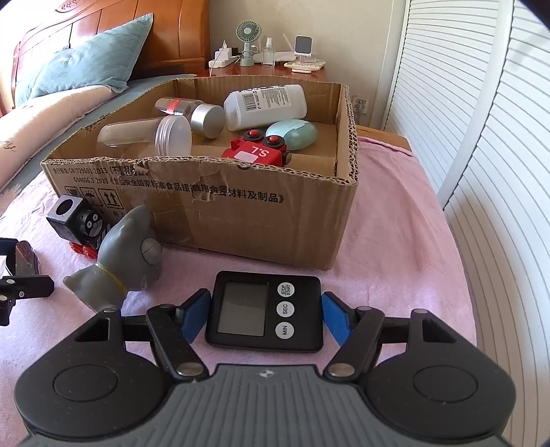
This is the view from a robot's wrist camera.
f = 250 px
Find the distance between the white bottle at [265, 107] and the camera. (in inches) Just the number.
9.8

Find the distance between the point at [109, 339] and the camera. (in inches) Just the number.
2.6

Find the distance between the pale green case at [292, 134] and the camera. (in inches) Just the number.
9.5

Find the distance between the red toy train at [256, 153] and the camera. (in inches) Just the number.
7.7

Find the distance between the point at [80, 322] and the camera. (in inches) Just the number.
5.6

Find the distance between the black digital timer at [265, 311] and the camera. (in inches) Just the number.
5.7

